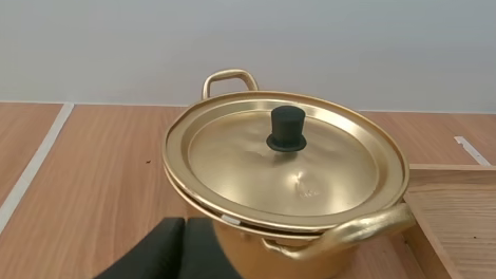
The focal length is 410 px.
[request] At which pixel can you see the gold pot, and how far away, in cm?
[reply] (292, 198), 24.7 cm
[request] length the black knob please
Use cm.
[reply] 3.3 cm
